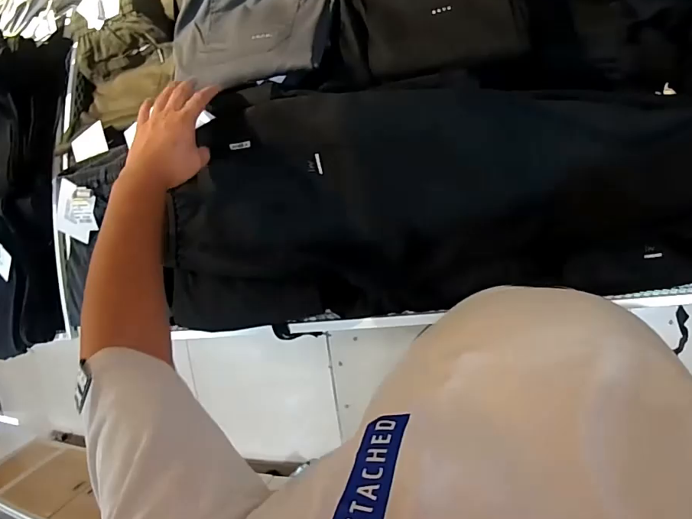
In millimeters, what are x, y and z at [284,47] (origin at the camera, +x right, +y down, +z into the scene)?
(-104, -301, 630)

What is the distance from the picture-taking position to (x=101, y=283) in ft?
1.296

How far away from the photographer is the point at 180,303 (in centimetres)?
71.4

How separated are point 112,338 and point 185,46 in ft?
1.659

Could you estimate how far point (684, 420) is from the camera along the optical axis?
23.1 centimetres

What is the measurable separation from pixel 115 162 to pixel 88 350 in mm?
444

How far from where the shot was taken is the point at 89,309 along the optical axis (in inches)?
15.25

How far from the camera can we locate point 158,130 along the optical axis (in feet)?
1.716

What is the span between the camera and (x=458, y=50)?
0.607 metres

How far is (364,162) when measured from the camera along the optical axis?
0.579 metres

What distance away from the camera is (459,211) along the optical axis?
591 millimetres

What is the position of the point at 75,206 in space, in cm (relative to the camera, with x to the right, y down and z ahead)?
(-49.2, -10.1, 73.9)

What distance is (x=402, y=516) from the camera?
22.8cm

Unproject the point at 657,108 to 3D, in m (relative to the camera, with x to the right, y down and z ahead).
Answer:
(0.390, -0.211, 0.496)
